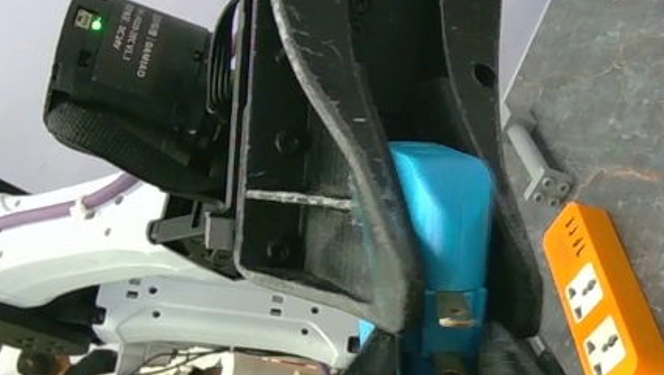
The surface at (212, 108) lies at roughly 27 cm from the camera.
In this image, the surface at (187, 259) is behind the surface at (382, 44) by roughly 16 cm.
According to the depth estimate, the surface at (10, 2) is 71 cm from the camera.
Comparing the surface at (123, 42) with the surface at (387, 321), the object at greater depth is the surface at (123, 42).
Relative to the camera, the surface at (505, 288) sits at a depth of 14 cm.
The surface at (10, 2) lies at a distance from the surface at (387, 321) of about 69 cm.
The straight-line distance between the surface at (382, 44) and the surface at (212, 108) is 9 cm.
